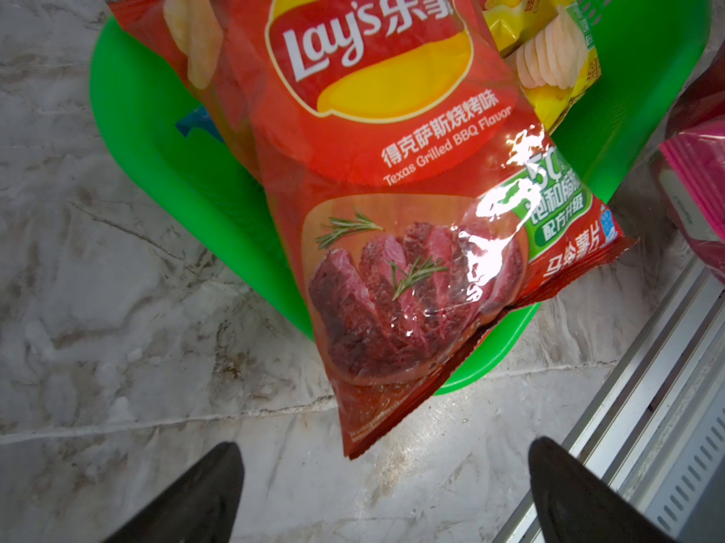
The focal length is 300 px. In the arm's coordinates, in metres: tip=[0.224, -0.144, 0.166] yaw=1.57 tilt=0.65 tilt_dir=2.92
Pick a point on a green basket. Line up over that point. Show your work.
Green basket: pixel (650, 36)
Where the gripper would land: (380, 438)
Gap right in the image: about 0.227 m
Gap up in the image: about 0.251 m
Image right, in the arm's axes = (cos(yaw), sin(yaw)) = (cos(1.57), sin(1.57)) = (0.001, 1.000)
Image up, in the arm's axes = (-sin(yaw), cos(yaw)) = (-1.000, 0.001)
Move = gap right * image right + gap up * image up = 0.227 * (0.001, 1.000) + 0.251 * (-1.000, 0.001) = (-0.251, 0.227) m
New position = tip + move = (0.224, -0.144) + (-0.251, 0.227) = (-0.027, 0.083) m
Distance to move = sqrt((-0.251)^2 + 0.227^2) = 0.338 m
Lined up to begin with (within 0.02 m)? 0.338 >= 0.02, so no
